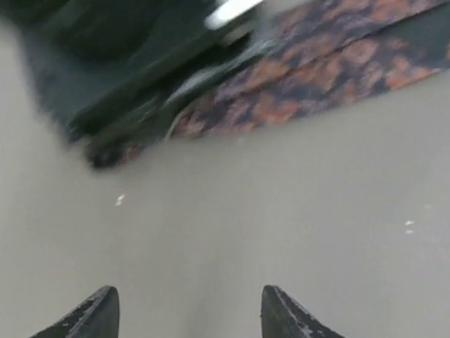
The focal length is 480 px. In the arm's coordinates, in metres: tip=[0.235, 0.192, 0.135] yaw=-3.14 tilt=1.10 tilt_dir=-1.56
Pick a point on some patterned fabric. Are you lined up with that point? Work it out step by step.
Patterned fabric: at (386, 32)
Going straight down, the gripper lands at: (196, 312)
Gap right in the picture ≈ 0.116 m
Gap up in the picture ≈ 0.171 m
Picture right, in the arm's axes = (cos(yaw), sin(yaw)) = (cos(-3.14), sin(-3.14)) = (-1.000, -0.002)
Picture up, in the arm's axes = (-sin(yaw), cos(yaw)) = (0.002, -1.000)
Move = gap right × picture right + gap up × picture up = 0.116 × (-1.000, -0.002) + 0.171 × (0.002, -1.000) = (-0.116, -0.171) m
Goal = tip + move = (0.235, 0.192) + (-0.116, -0.171) = (0.119, 0.021) m
Length of the move = √((-0.116)² + (-0.171)²) = 0.207 m
Lined up (within 0.02 m)? 0.207 ≥ 0.02, so no
